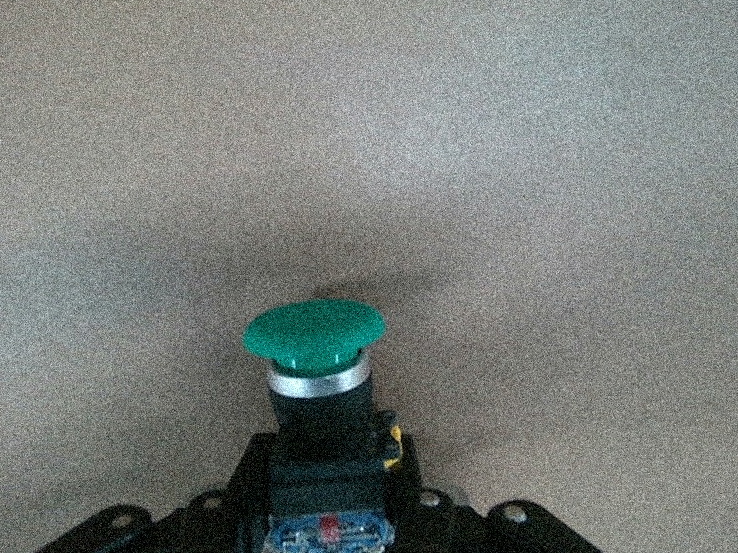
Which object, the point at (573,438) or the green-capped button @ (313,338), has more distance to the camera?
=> The point at (573,438)
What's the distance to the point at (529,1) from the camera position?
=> Around 14.2 cm
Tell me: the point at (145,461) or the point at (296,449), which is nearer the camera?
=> The point at (296,449)
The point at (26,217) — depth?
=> Around 15.3 cm
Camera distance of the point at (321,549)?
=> Around 13.7 cm
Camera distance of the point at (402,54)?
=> Around 14.4 cm
